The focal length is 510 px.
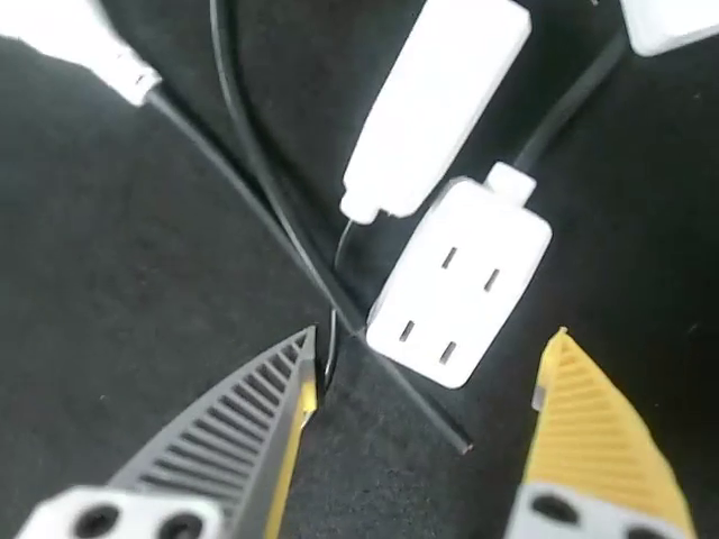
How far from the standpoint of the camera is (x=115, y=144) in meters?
0.147

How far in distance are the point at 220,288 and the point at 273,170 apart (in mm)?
40

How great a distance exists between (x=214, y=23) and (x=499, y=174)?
84 millimetres

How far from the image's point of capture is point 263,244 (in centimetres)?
15.0

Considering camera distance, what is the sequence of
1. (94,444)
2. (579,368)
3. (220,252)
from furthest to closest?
(94,444)
(220,252)
(579,368)

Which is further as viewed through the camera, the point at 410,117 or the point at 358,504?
the point at 358,504

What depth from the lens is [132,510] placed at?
71 millimetres

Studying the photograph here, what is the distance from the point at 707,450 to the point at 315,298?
0.127 meters

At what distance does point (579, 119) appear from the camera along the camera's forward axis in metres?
0.133

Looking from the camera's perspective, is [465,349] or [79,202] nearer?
[465,349]

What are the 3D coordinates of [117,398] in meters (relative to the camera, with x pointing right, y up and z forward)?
(-0.076, -0.045, 0.170)

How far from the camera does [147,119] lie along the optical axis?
14.4cm

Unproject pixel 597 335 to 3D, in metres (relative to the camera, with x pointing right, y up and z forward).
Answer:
(0.072, -0.021, 0.148)

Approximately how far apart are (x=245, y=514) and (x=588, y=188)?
0.115 meters

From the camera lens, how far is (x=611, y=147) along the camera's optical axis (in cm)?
13.4

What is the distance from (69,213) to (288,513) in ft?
0.397

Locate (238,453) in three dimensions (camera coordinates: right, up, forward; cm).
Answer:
(-1.9, -3.3, 8.8)

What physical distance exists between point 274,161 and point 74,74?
60 mm

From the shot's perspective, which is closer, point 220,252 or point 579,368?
point 579,368

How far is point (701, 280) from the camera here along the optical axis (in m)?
0.140

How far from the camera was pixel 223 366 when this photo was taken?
16.3 cm

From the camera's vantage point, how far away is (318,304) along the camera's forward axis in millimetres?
153

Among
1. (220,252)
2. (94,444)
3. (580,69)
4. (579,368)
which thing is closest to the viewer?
(579,368)
